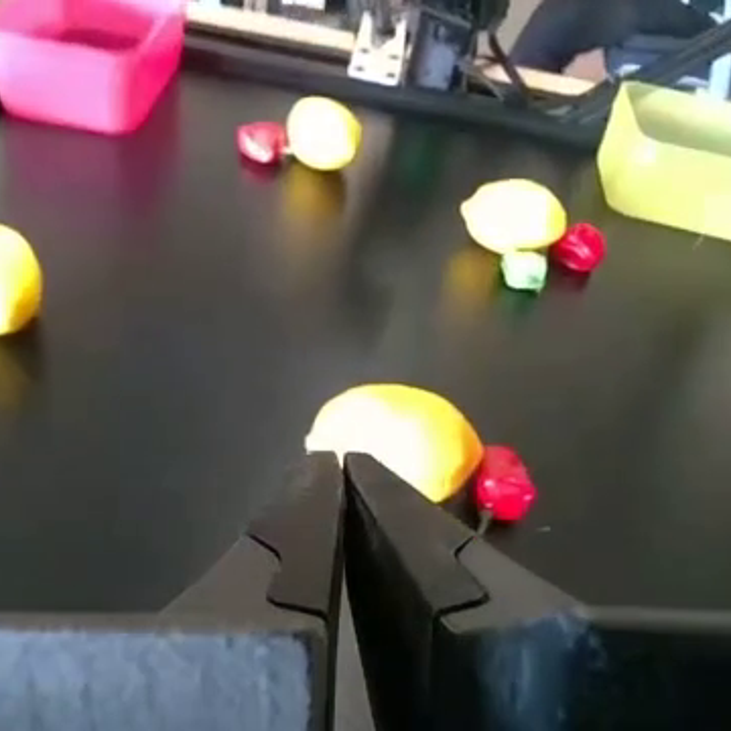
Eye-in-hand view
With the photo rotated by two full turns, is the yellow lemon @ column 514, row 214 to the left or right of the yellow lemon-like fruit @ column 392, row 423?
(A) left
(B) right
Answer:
(B) right
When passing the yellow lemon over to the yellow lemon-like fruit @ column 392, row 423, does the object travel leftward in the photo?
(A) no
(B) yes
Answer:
(B) yes
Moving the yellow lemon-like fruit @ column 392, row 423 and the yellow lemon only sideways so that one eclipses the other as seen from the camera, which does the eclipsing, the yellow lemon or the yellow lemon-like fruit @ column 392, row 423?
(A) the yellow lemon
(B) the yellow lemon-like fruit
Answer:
(B) the yellow lemon-like fruit
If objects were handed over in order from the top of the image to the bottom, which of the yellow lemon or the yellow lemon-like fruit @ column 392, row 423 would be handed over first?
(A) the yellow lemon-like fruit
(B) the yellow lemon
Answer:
(B) the yellow lemon
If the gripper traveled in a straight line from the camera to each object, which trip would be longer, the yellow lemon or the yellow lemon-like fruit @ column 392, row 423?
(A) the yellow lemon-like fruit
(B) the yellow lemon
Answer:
(B) the yellow lemon
